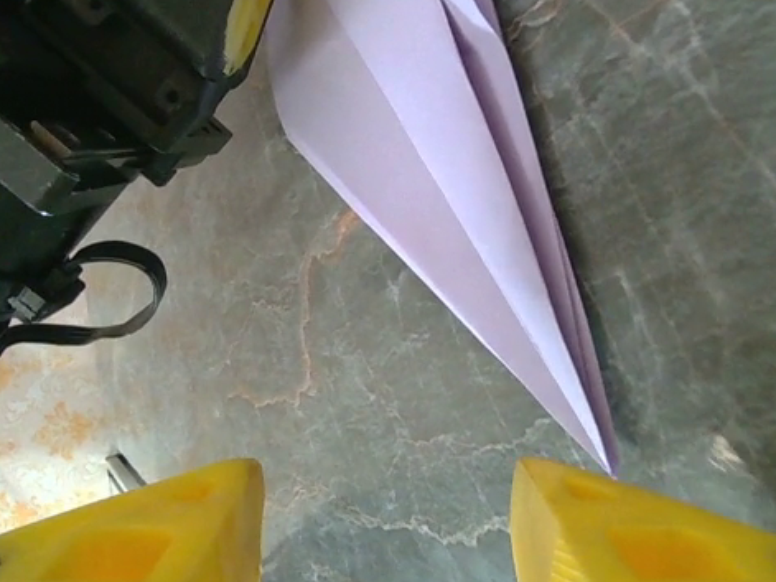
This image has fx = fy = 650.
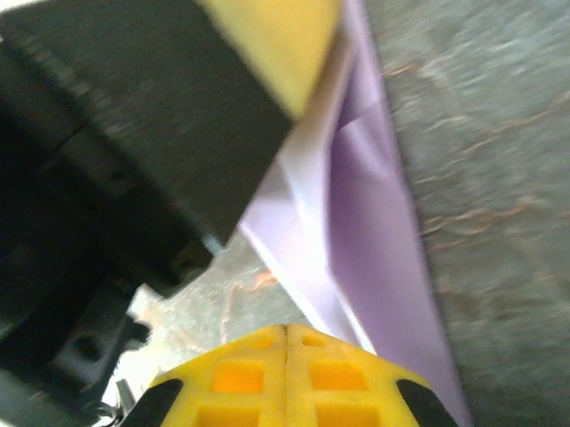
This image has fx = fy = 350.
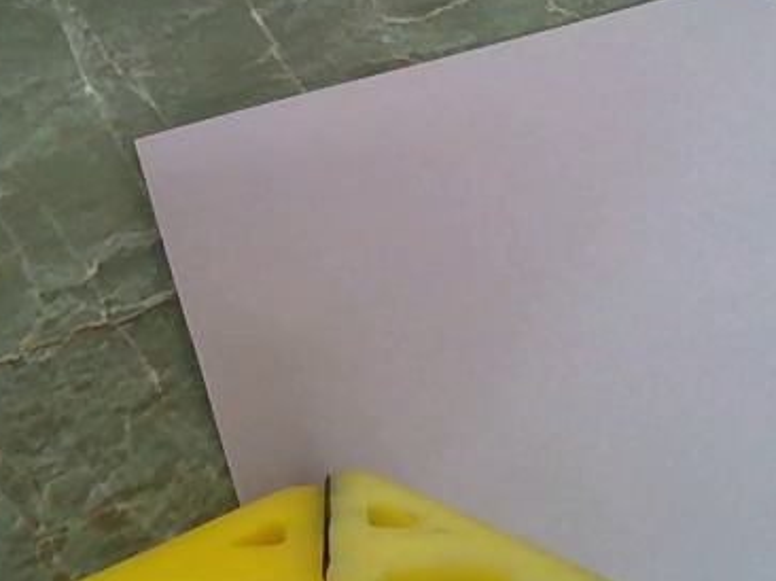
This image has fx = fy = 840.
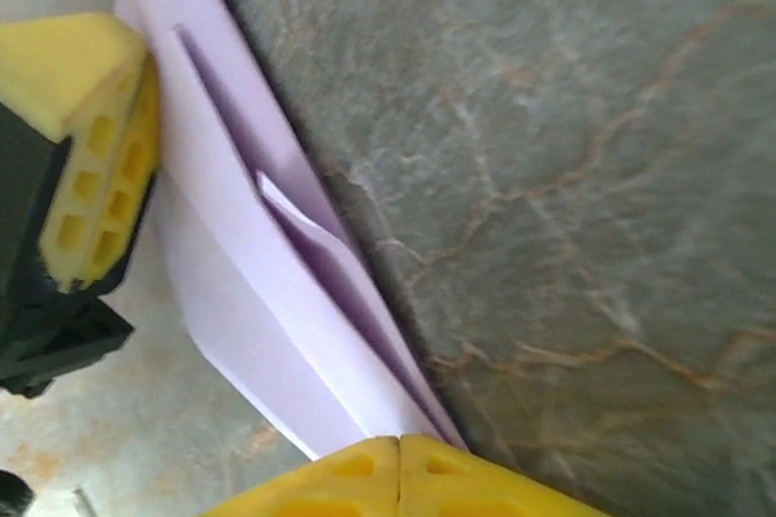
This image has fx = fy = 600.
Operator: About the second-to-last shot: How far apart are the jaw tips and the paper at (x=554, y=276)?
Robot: 4 cm
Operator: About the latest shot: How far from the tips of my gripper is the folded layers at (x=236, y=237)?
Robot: 7 cm
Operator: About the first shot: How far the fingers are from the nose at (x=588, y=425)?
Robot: 4 cm
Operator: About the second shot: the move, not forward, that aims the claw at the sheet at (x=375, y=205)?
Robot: 2 cm right and 4 cm up
